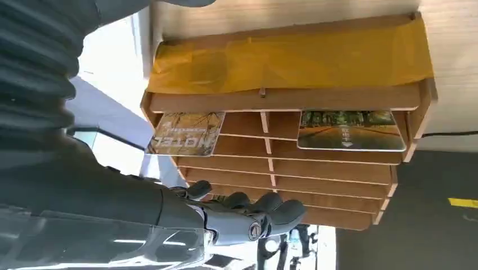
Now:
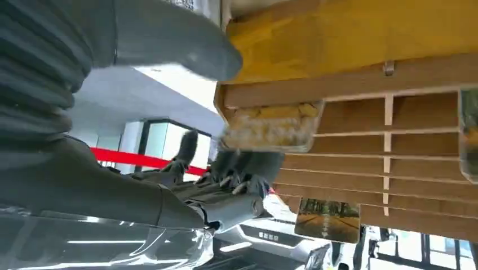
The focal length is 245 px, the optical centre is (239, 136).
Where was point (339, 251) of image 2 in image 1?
[263, 267]
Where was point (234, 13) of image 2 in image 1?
[165, 38]
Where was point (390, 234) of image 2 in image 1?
[311, 250]
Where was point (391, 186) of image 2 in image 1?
[277, 183]
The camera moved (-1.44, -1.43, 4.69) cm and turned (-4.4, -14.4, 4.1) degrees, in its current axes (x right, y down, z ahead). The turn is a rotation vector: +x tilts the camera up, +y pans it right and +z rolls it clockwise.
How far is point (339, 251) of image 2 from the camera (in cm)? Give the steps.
Same point in image 1: (263, 267)
Lens distortion: small
With the camera's turn undone = (263, 267) rotated by (4.4, 14.4, -4.1) degrees = (335, 247)
Shift in x = 335 − 339 = -4 px, too small to triangulate
Estimated depth ≈ 175.1 cm
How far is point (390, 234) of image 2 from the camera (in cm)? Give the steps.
Same point in image 1: (311, 250)
Lens distortion: small
With the camera's turn undone = (311, 250) rotated by (4.4, 14.4, -4.1) degrees = (389, 232)
Shift in y = 232 − 234 = -2 px, too small to triangulate
Estimated depth ≈ 365.2 cm
